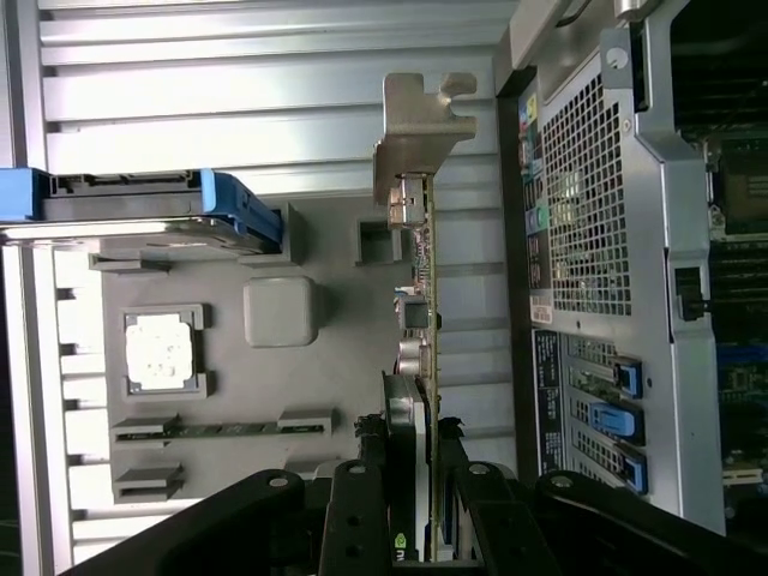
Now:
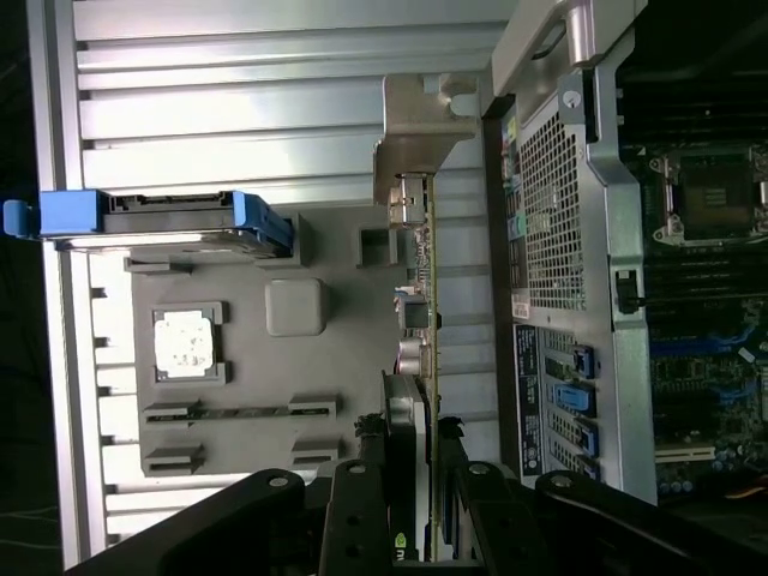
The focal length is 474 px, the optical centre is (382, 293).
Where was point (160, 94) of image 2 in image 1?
[134, 70]
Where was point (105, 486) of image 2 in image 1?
[72, 512]
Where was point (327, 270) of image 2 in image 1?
[321, 268]
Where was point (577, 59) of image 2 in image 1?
[624, 8]
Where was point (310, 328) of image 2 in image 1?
[299, 334]
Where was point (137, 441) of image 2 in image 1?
[108, 460]
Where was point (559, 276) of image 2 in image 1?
[594, 275]
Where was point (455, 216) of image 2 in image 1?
[465, 208]
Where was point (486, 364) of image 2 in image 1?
[500, 373]
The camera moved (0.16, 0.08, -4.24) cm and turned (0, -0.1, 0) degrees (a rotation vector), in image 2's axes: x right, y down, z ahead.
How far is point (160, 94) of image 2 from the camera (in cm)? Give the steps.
Same point in image 1: (134, 70)
Lens distortion: small
Without the rotation = (134, 70) rotated by (0, 0.1, 0) degrees = (135, 70)
Shift in x = 135 - 160 = -25 px
Pixels from centre = 135 - 382 = -247 px
Depth = (focal length * move right - pixels from centre * move ahead) / shift = (474 * 0.16 - (-247) * (-4.24)) / (-25) = (75.84 - 1047.28) / (-25) = -971.44 / (-25) = 38.9 cm
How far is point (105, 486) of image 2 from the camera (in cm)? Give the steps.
Same point in image 1: (72, 512)
Lens distortion: small
Without the rotation = (72, 512) rotated by (0, 0.1, 0) degrees = (73, 512)
Shift in x = 73 - 105 = -32 px
Pixels from centre = 73 - 382 = -309 px
Depth = (focal length * move right - pixels from centre * move ahead) / shift = (474 * 0.16 - (-309) * (-4.24)) / (-32) = (75.84 - 1310.16) / (-32) = -1234.32 / (-32) = 38.6 cm
